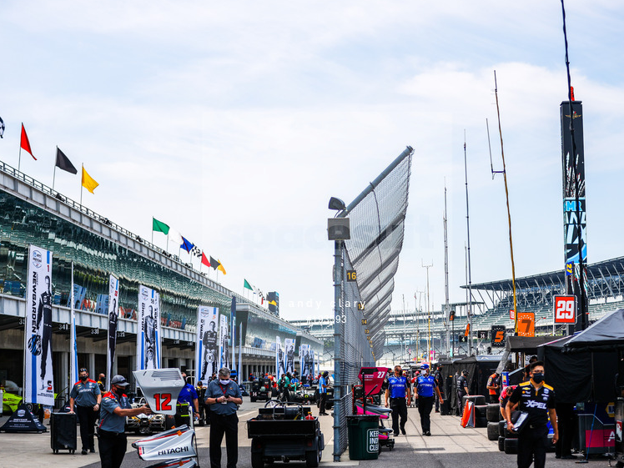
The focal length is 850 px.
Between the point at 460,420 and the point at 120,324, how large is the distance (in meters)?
27.0

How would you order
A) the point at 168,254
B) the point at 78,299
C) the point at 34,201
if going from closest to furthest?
the point at 34,201 → the point at 78,299 → the point at 168,254

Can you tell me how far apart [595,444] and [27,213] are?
29900 mm

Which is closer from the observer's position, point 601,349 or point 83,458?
point 601,349

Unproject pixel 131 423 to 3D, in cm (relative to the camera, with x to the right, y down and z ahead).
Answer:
(-493, 517, 2340)

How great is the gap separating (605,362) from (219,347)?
30836 millimetres

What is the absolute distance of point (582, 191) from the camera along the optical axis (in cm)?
2880

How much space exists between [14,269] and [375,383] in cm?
2025

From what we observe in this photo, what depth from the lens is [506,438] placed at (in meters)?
16.2

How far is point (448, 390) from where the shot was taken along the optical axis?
122ft

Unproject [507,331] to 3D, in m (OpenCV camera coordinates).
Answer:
(17.48, 8.72, 76.05)

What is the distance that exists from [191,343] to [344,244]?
195 ft

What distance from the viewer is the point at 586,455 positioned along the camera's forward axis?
14617 mm

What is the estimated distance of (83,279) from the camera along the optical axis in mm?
48225

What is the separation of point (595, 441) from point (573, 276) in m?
14.8

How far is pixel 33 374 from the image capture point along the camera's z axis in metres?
22.7

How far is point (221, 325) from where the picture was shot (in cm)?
4517

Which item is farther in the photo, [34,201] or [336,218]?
[34,201]

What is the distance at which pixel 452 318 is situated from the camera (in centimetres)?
5801

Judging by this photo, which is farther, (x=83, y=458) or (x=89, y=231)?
(x=89, y=231)

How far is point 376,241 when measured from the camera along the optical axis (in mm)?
18119

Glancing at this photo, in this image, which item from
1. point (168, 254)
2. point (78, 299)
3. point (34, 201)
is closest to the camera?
point (34, 201)

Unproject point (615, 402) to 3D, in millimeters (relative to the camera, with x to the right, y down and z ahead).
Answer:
(5105, 2837, 14293)
